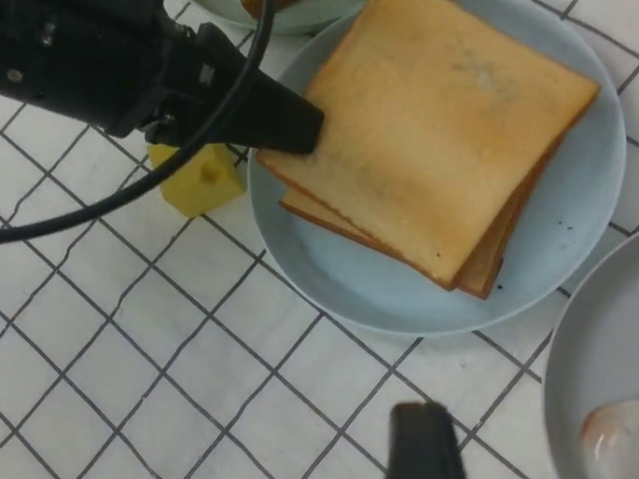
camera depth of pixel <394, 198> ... 411 millimeters
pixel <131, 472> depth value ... 437 millimeters
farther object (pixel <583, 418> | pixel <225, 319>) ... pixel <225, 319>
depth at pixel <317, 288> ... 432 millimeters
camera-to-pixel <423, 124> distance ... 412 millimeters
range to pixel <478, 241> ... 395 millimeters
